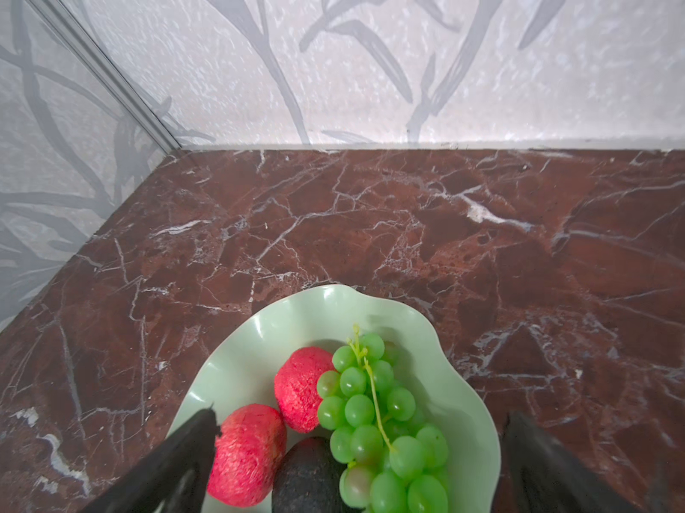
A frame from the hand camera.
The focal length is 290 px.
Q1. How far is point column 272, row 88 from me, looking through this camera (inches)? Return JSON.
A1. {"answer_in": 18.9}

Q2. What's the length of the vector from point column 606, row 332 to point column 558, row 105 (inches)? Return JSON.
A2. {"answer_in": 9.9}

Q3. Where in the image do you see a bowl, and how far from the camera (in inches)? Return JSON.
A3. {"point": [240, 355], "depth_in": 9.8}

